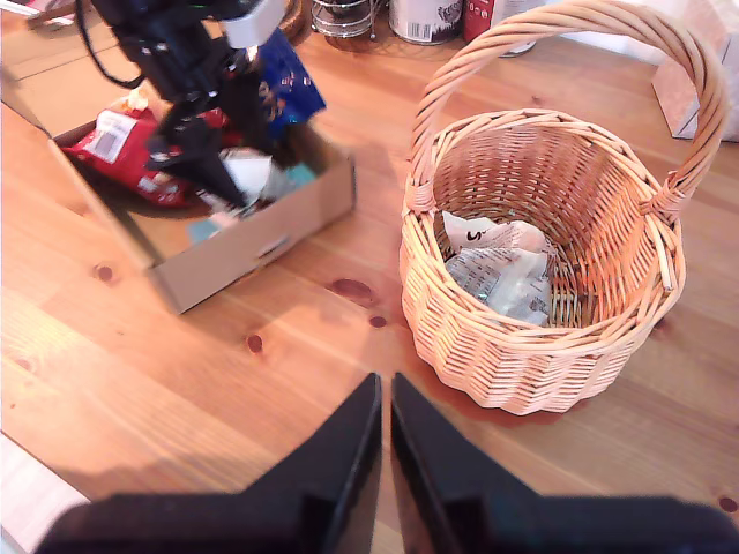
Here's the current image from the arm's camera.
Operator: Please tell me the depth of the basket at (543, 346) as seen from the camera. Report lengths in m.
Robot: 0.295
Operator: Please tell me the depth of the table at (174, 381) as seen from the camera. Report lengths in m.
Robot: 0.407
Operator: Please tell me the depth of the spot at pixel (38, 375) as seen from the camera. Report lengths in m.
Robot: 0.409
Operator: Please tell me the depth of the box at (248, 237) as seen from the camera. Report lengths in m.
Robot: 0.425
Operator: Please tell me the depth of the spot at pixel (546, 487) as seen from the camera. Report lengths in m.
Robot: 0.360
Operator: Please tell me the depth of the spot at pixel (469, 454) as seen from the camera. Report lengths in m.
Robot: 0.090
